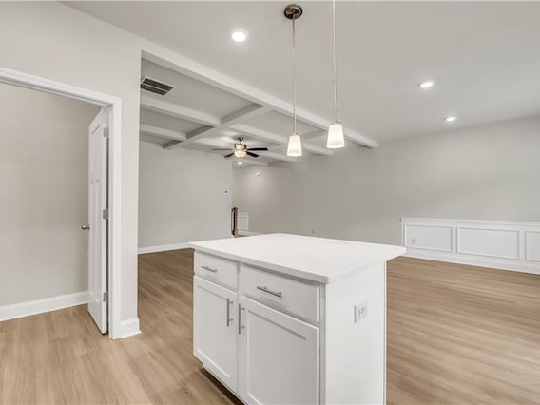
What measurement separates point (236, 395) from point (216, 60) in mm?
2931

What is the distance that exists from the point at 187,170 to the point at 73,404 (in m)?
5.74

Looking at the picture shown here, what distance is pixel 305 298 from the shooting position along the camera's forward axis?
41.6 inches

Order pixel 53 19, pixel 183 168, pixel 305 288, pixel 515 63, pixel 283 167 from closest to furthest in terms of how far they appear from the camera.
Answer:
pixel 305 288
pixel 53 19
pixel 515 63
pixel 183 168
pixel 283 167

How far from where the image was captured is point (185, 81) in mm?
3127

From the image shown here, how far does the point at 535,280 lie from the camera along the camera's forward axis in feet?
12.8

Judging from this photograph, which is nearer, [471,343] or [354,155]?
[471,343]

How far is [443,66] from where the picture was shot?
2.75m

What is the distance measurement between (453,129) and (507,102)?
1.37 m

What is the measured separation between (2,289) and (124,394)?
6.49 ft

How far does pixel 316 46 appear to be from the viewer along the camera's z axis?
2.40 m

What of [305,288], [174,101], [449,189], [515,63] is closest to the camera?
[305,288]

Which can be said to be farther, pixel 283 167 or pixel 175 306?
pixel 283 167

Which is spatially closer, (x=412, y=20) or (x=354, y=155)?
(x=412, y=20)

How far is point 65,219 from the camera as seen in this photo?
111 inches

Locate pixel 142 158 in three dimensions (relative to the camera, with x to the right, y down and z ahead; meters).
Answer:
(-3.02, -1.04, 5.78)

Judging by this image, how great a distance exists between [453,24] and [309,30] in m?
1.21

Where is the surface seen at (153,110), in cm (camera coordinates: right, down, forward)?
(-186, -146, 390)

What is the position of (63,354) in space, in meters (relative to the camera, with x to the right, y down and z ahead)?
(-1.60, 1.17, 1.88)

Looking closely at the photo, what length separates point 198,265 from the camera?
169 centimetres

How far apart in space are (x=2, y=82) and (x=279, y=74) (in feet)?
8.00

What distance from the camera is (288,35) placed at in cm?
226

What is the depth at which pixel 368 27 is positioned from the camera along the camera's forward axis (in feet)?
7.04
